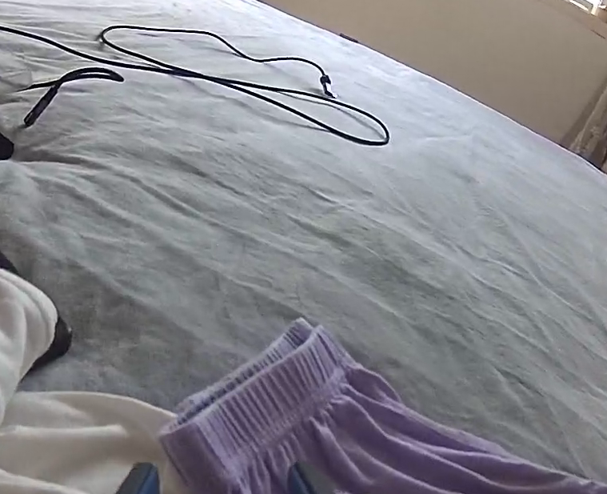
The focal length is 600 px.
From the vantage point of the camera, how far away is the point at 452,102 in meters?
1.262

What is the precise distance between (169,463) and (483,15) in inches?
99.12

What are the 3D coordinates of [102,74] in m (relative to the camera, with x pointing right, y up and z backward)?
(-0.191, 0.175, -0.551)

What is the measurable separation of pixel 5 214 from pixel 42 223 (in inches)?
0.86

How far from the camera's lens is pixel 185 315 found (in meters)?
0.284

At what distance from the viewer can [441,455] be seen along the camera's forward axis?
0.806 feet

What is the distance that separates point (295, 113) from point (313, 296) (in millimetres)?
376

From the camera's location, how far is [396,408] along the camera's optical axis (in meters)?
0.257

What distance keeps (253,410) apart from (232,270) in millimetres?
146

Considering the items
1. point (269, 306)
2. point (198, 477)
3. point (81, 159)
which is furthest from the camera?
point (81, 159)

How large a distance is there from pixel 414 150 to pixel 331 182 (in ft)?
0.834

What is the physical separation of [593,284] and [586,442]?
1.045ft

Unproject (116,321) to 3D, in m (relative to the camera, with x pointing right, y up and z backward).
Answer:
(-0.084, -0.033, -0.259)

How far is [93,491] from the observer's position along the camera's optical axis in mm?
175

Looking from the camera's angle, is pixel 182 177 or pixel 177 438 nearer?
pixel 177 438

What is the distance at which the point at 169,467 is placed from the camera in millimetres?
186

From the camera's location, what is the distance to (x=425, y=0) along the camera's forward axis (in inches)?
92.92

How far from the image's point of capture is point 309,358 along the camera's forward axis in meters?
0.231

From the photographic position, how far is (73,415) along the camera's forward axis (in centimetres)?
19.9

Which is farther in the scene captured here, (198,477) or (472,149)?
(472,149)

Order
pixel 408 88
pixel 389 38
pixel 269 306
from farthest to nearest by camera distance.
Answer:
pixel 389 38, pixel 408 88, pixel 269 306

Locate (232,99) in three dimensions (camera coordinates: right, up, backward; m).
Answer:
(-0.073, 0.160, -0.631)

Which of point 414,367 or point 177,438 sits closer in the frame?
point 177,438
